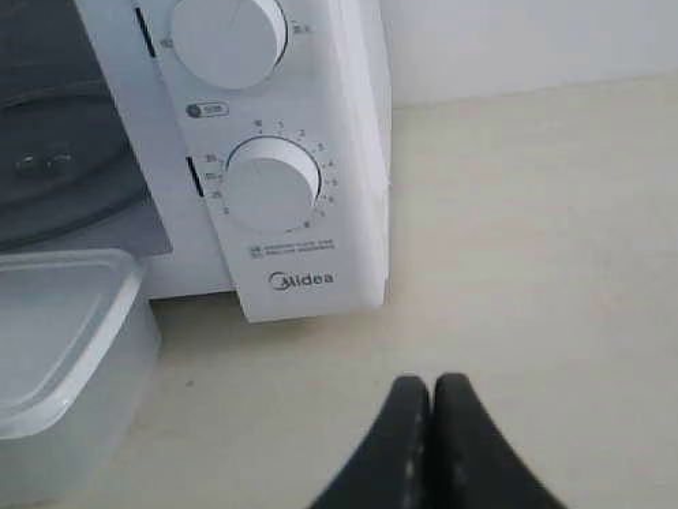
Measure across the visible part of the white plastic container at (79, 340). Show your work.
Physical size ~ 13.1 cm
Opposite edges: (79, 251), (79, 483)
Apparent size = 483 - 251 = 232 px
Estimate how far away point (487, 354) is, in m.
0.389
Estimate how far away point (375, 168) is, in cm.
40.8
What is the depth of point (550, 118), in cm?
63.6
